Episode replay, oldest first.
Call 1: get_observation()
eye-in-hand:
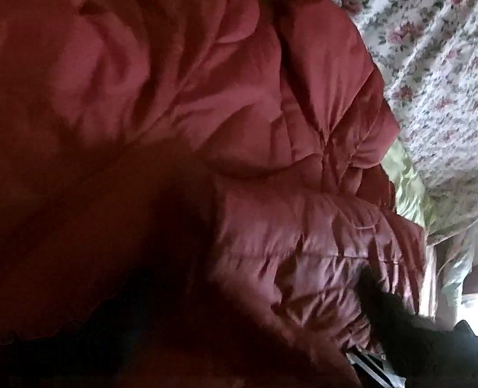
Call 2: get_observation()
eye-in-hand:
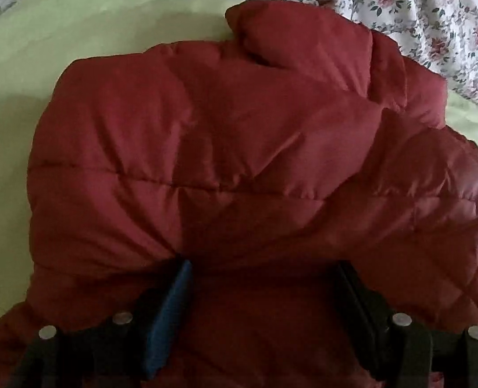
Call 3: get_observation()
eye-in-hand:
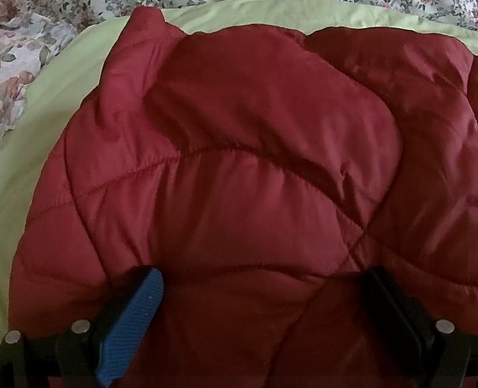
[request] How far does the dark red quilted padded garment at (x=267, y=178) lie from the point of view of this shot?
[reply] 11.0 cm.
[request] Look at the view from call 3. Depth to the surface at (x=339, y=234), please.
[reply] 10.0 cm.
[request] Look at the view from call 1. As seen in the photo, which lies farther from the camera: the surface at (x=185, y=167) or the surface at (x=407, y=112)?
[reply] The surface at (x=407, y=112).
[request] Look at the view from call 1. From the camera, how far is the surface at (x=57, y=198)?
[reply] 7.7 cm.
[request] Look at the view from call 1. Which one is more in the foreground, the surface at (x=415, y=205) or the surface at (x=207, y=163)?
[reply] The surface at (x=207, y=163).
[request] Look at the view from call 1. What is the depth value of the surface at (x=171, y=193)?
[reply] 10.8 cm.
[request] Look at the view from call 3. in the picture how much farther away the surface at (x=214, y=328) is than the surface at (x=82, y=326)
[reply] 2.5 cm.
